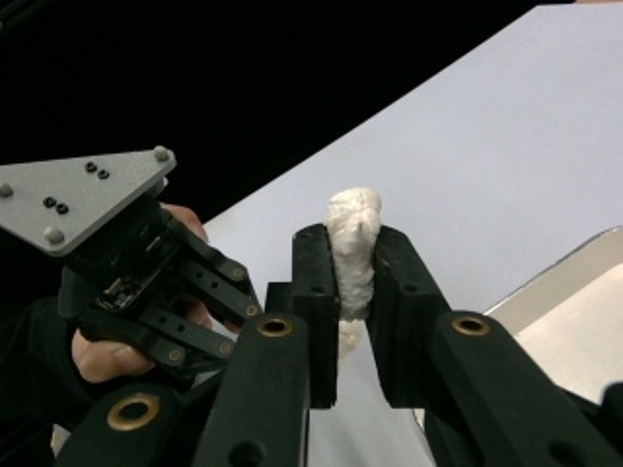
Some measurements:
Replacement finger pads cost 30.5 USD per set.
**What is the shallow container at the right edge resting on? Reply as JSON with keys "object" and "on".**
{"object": "shallow container", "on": "white table"}

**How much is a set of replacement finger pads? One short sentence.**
A set of replacement finger pads costs 30.5 USD.

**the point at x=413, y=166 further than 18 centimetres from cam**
yep

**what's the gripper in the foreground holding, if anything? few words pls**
a lumpy off-white piece

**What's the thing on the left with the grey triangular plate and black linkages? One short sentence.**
It's another gripper, with a person's hand on it.

